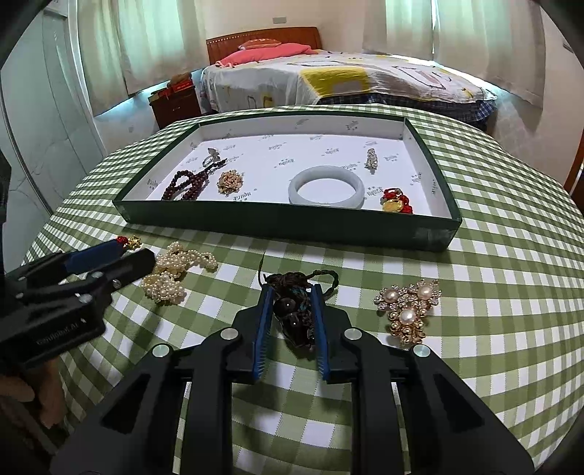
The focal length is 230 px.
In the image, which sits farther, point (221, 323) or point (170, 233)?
point (170, 233)

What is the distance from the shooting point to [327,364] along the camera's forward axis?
0.211 ft

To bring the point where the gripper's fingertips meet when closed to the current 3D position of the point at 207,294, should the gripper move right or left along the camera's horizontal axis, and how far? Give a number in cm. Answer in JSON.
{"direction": "left", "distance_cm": 6.1}

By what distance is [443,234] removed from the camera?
0.13 m

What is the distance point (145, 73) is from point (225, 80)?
4.205 ft

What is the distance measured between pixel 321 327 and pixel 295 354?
4.7cm

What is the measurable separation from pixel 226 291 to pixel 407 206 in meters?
0.15

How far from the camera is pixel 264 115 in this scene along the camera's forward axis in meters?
0.30

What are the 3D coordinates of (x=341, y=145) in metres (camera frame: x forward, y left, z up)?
(0.271, -0.063, 0.117)

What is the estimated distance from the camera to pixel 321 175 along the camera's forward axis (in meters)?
0.22

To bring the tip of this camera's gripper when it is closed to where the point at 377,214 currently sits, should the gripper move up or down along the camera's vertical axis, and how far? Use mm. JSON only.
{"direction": "up", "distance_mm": 50}

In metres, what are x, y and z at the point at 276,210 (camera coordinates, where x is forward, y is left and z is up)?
(0.150, 0.011, 0.017)

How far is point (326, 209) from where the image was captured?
14.0 centimetres

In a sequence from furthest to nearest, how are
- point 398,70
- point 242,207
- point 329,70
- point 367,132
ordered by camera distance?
point 398,70, point 329,70, point 367,132, point 242,207

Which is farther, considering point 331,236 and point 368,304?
point 331,236

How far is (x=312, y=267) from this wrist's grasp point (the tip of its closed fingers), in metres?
0.03

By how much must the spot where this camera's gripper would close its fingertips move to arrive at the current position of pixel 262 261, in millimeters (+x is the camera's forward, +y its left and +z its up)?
(34, 23, 18)

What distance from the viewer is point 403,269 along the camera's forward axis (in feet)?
0.47

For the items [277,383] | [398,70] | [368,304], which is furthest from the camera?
[398,70]

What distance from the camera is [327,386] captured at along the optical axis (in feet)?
0.33

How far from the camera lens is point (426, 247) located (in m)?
0.15

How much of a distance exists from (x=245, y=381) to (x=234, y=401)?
58 mm

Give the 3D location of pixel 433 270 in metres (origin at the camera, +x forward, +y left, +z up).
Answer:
(0.139, -0.102, -0.025)

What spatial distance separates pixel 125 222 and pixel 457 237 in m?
0.35

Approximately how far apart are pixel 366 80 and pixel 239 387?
0.73 meters

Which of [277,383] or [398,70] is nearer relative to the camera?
[277,383]

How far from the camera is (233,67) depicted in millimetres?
1393
